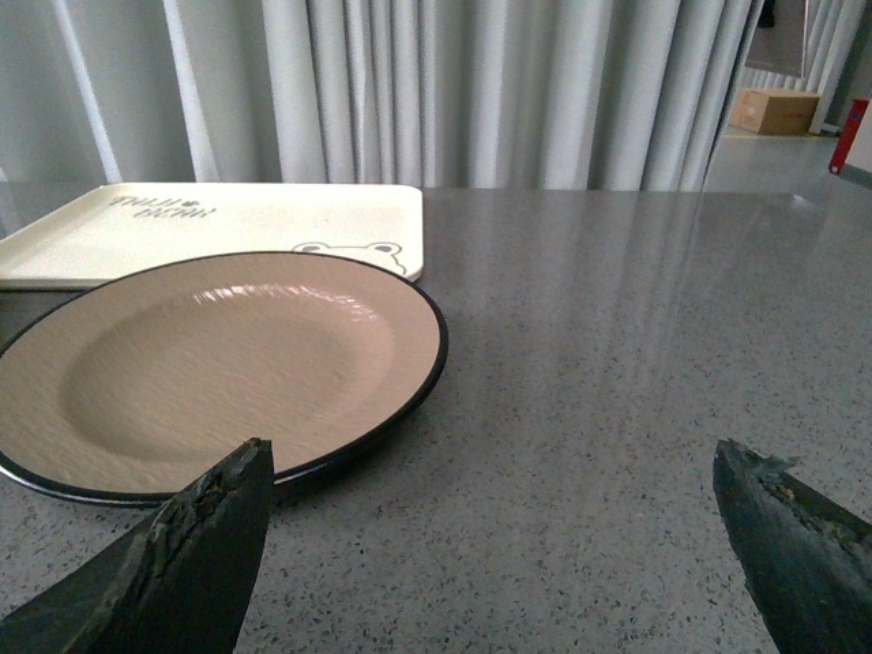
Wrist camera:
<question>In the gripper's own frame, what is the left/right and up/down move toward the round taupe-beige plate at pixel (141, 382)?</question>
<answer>Left 0.171 meters and down 0.101 meters</answer>
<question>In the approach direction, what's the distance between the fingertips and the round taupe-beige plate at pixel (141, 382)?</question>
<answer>0.166 meters</answer>
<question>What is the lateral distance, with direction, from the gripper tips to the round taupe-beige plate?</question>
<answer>Left 0.171 meters</answer>
